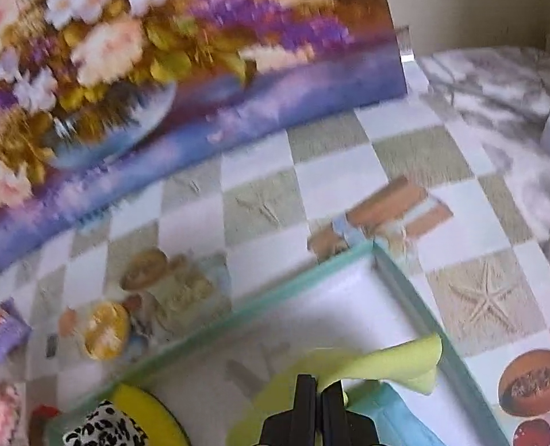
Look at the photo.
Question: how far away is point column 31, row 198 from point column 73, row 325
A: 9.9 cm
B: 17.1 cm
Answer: B

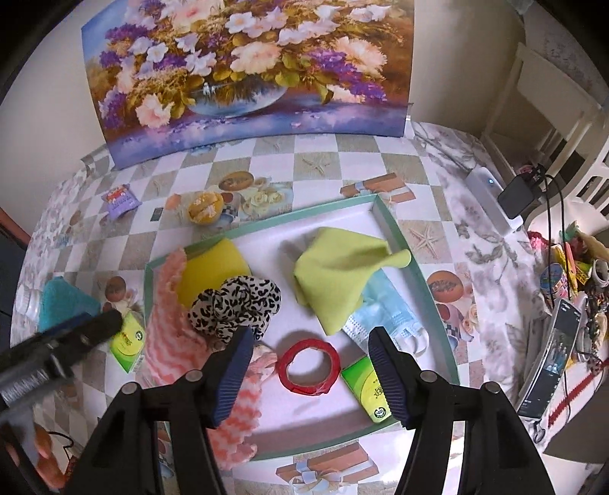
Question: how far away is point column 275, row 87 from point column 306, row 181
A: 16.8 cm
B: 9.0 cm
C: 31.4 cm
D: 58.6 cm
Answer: A

